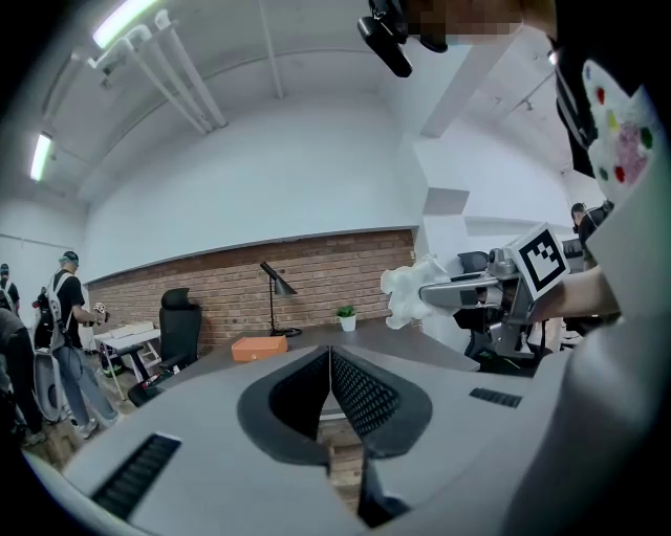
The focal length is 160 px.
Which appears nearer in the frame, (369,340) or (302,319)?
(369,340)

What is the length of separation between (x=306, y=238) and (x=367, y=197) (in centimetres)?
57.1

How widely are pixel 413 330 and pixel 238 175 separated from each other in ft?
5.682

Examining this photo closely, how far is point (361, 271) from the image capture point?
4.046 ft

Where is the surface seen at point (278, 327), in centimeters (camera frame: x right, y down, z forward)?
(-45.9, 47.0, 116.7)

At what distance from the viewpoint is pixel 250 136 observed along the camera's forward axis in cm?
112.2

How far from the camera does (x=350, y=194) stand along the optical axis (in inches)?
44.41

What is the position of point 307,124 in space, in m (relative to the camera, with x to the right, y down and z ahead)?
(-0.266, -1.348, 1.156)

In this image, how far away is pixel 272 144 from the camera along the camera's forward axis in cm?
112.5

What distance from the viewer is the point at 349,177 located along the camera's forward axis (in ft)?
3.731

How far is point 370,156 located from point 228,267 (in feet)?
5.018

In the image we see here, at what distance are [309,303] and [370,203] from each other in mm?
895

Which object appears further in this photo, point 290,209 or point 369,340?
point 290,209

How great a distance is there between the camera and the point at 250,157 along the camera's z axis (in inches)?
43.55

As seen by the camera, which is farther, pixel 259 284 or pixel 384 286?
pixel 259 284

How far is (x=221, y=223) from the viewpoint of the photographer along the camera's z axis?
1.059 meters

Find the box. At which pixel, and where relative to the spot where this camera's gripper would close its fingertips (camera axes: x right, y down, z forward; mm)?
[259,347], offset (-381, 331, 567)

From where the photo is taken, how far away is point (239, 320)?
3.779 ft
